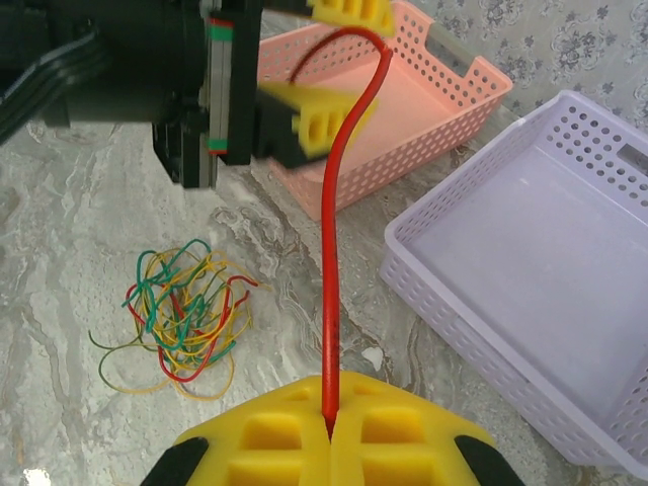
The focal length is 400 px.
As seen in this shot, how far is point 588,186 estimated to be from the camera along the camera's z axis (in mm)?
498

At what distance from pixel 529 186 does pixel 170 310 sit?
435 mm

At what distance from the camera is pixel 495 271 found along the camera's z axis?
0.420 m

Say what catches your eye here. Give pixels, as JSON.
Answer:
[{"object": "red cable", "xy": [328, 253]}]

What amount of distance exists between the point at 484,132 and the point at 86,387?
541 millimetres

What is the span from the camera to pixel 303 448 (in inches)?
2.43

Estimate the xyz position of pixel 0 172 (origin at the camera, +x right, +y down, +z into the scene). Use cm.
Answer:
(-35.3, -7.7, 42.5)

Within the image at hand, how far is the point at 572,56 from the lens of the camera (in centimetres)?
49.6

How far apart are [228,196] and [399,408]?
0.395 m

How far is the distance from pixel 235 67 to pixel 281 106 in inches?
0.98

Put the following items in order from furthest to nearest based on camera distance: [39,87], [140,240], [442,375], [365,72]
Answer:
[365,72] > [140,240] > [442,375] > [39,87]

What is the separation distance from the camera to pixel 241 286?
0.386 m

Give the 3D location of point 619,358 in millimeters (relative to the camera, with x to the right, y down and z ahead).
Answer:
(287, 113, 383)

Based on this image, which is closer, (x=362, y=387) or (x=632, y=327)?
(x=362, y=387)

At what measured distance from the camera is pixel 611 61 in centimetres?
46.9

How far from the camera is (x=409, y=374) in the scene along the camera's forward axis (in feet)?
1.176

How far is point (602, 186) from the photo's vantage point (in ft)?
1.609

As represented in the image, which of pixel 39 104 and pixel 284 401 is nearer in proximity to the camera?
pixel 284 401
